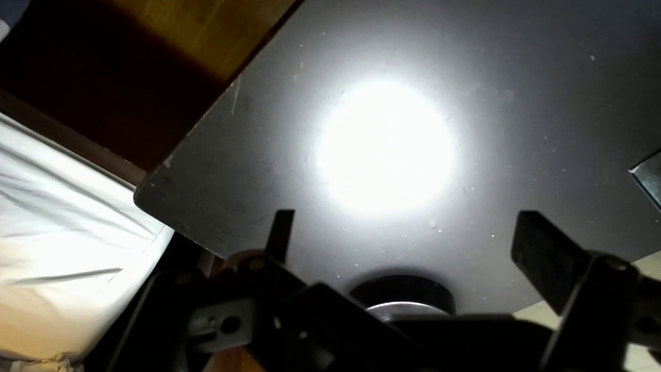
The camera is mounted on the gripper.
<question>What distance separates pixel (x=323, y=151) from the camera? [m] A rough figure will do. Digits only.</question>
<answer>0.31</answer>
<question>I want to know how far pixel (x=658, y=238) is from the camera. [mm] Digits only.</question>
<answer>336</answer>
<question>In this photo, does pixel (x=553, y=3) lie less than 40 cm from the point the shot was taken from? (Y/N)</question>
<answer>Y</answer>
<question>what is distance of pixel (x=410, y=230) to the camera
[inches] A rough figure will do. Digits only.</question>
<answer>14</answer>
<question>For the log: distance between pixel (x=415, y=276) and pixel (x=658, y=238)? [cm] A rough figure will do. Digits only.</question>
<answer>20</answer>
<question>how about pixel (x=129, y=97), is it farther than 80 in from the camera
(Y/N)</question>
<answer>N</answer>
